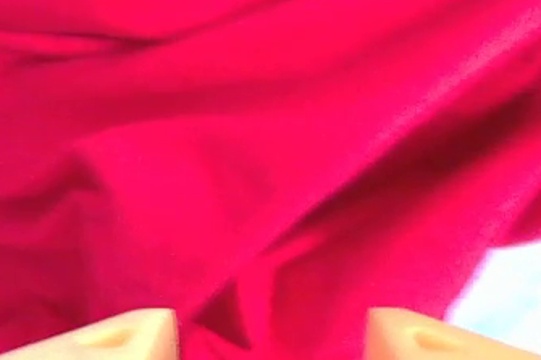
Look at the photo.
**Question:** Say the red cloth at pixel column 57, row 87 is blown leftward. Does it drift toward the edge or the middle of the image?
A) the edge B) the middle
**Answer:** A) the edge

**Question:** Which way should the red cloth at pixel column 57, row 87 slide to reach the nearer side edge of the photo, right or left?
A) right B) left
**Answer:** B) left

